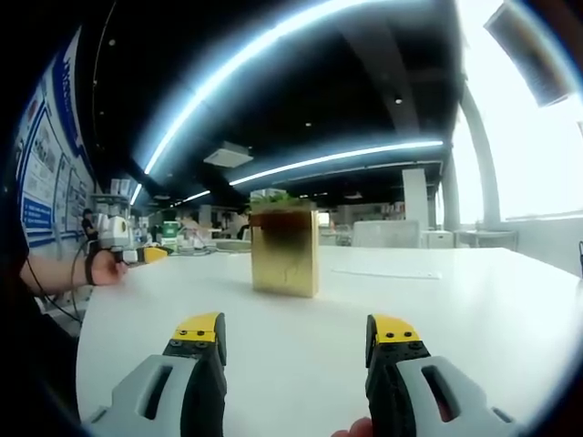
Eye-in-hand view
Which is further into the scene, the flat white sheet at x=384, y=274 or the white table at x=455, y=309? flat white sheet
Is the mask box at x=285, y=253 less than 0.6 metres away from where the picture was taken? Yep.
What's the z-distance of the spot at x=274, y=138 from the camera, in m? Roughly is fine. Leave out the unit. 3.5
Could you estimate how far the spot at x=199, y=207 is from the camera, in m? Roughly is fine. Leave out the unit. 5.1
By how much does the camera's distance to the spot at x=443, y=156 exceed its distance to the spot at x=403, y=115, in m? Roughly is fine. Leave out the unit. 1.2
Which is closer: the spot at x=393, y=116, the spot at x=327, y=204? spot at x=393, y=116
what depth is the spot at x=398, y=141 at
[m] Roughly is fine. Leave out the unit. 3.4
